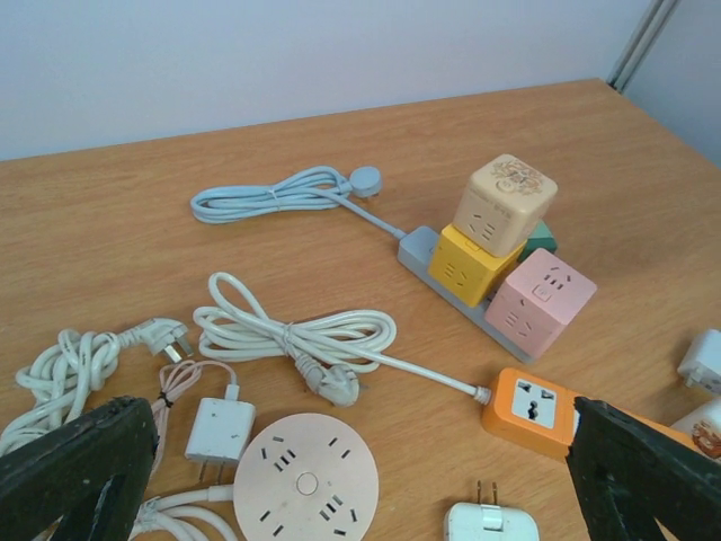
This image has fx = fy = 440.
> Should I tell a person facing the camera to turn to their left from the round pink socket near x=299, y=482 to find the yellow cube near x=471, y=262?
yes
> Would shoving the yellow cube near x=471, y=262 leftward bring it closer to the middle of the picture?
yes
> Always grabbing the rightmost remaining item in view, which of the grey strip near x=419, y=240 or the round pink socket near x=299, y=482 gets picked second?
the round pink socket
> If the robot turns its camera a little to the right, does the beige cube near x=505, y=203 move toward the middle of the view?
yes
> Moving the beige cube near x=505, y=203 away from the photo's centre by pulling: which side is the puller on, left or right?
right
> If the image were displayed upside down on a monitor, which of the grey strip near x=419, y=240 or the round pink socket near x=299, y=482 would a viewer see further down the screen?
the grey strip
